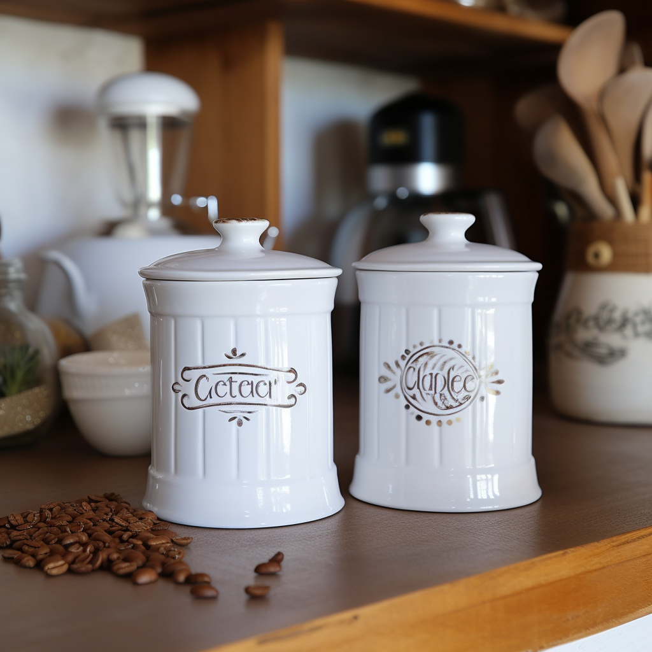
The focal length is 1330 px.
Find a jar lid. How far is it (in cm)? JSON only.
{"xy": [238, 260], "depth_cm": 68.2}
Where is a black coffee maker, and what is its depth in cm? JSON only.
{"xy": [405, 198], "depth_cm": 107.7}
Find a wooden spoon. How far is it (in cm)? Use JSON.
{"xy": [588, 85], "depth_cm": 93.8}
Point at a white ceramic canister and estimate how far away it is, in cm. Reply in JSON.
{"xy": [241, 383], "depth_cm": 67.8}
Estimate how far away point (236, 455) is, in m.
0.682
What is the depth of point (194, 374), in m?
0.684
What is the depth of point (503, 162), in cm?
119.3
